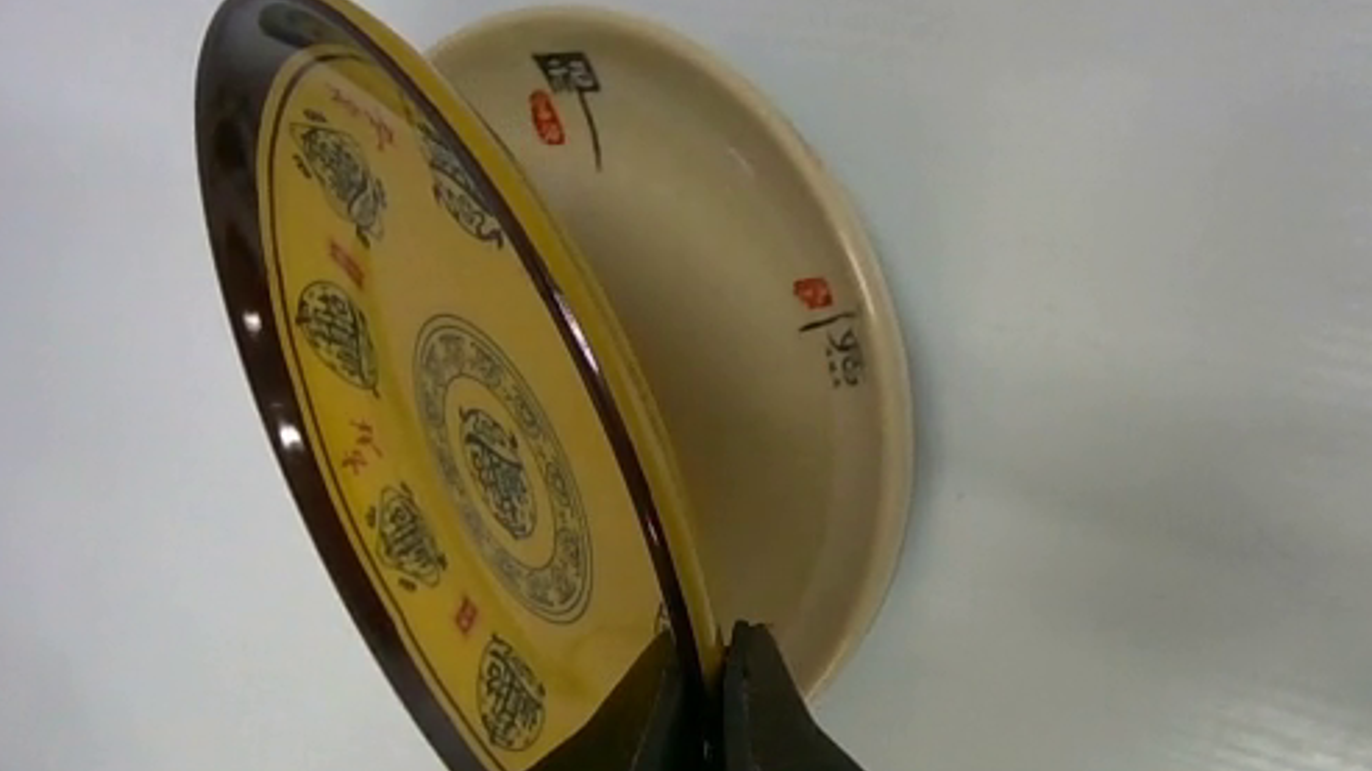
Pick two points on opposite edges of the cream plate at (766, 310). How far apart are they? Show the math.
Real span ≈ 11.5 cm
Edges: (582, 10), (880, 604)
Span in pixels = √((880 − 582)² + (604 − 10)²) = 665 px
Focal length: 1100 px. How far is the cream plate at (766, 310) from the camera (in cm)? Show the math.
Distance = focal length × real span / span in pixels = 1100 × 11.5 / 665 = 19.0 cm
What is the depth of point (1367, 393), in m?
0.17
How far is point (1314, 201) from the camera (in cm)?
16.7
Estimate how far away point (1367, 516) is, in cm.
17.0
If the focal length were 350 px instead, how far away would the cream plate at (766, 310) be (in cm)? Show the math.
Distance = focal length × real span / span in pixels = 350 × 11.5 / 665 = 6.1 cm
